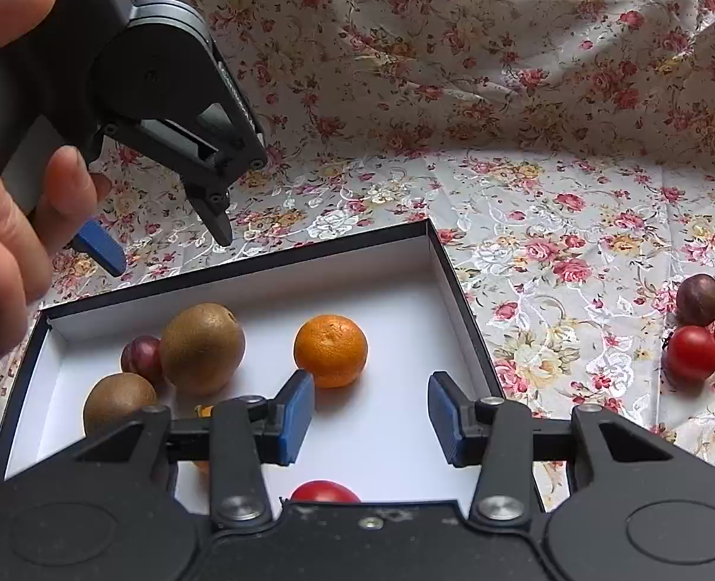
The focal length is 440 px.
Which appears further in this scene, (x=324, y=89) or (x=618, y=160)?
(x=324, y=89)

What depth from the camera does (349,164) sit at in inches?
17.53

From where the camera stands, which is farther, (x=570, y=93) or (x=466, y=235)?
(x=570, y=93)

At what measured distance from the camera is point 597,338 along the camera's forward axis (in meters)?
0.242

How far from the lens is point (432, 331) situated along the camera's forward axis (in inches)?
10.54

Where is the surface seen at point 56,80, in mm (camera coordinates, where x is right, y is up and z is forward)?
(-82, 55, 90)

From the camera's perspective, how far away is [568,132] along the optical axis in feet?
1.305

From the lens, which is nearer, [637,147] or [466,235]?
[466,235]

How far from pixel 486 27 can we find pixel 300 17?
0.626 feet

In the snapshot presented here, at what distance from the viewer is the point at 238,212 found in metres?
0.427

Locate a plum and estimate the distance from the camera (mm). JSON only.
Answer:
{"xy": [142, 358], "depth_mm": 257}

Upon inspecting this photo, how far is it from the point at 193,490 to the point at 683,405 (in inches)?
10.95

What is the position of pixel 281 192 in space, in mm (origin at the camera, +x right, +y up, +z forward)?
(-77, 98, 438)

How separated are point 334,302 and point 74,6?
0.794 feet

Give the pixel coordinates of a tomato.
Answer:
[325, 491]

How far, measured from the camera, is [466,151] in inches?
16.62

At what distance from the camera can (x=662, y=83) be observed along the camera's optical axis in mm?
321

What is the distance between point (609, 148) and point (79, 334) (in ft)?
1.694

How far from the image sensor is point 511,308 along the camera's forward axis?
0.273 metres
